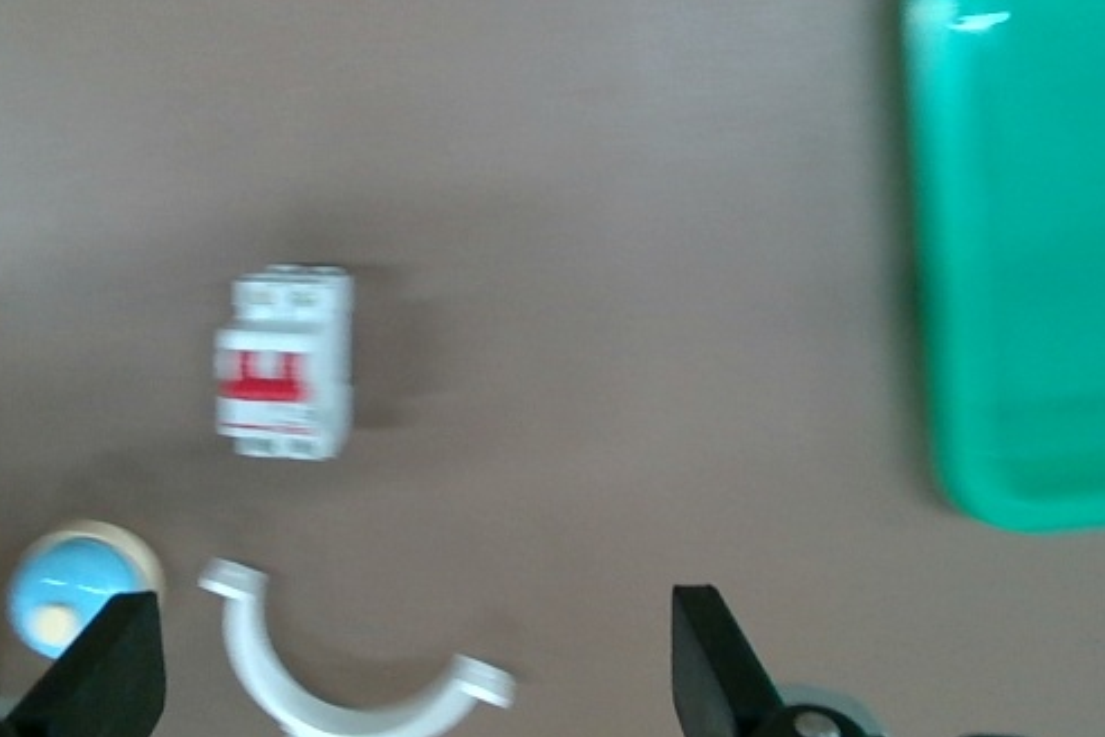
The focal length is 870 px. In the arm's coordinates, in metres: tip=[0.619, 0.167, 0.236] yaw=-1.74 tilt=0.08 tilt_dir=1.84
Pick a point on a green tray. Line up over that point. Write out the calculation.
Green tray: pixel (1043, 14)
Where the gripper would land: (484, 337)
Error right in the picture ≈ 0.239 m
Error up in the picture ≈ 0.142 m
Picture right, in the arm's axes = (cos(yaw), sin(yaw)) = (cos(-1.74), sin(-1.74)) = (-0.168, -0.986)
Picture up, in the arm's axes = (-sin(yaw), cos(yaw)) = (0.986, -0.168)
Move = error right × picture right + error up × picture up = 0.239 × (-0.168, -0.986) + 0.142 × (0.986, -0.168) = (0.100, -0.260) m
Target = tip + move = (0.619, 0.167) + (0.100, -0.260) = (0.719, -0.093) m
Length of the move = √(0.100² + (-0.260)²) = 0.279 m
Lined up already (within 0.02 m)? 0.279 ≥ 0.02, so no
